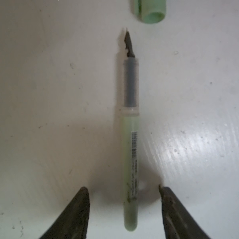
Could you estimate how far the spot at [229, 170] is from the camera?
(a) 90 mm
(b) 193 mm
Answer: (a)
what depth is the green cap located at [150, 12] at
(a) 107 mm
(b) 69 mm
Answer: (b)
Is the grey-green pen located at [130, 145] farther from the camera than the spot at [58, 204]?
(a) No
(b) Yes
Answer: (a)
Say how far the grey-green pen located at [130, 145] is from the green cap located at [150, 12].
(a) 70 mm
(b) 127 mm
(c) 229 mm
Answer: (a)
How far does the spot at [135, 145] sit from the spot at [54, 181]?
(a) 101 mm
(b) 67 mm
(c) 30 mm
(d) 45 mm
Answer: (b)
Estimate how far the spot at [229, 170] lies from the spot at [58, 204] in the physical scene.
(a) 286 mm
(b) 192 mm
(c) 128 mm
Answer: (c)
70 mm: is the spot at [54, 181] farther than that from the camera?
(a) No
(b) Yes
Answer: (b)
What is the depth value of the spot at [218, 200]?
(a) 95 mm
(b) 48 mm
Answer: (a)
